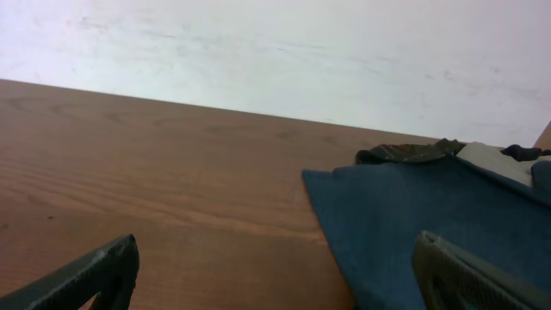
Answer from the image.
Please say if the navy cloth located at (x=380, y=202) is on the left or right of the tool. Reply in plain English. right
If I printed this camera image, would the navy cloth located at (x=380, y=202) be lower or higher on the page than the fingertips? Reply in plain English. In the camera image, the navy cloth located at (x=380, y=202) appears higher than the fingertips.
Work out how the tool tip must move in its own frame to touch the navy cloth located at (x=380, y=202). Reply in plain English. The gripper should go 0.143 metres to the right, 0.145 metres down and 0.245 metres forward.
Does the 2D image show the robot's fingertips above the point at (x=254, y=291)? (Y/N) Y.
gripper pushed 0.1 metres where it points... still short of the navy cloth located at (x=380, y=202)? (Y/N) Y.
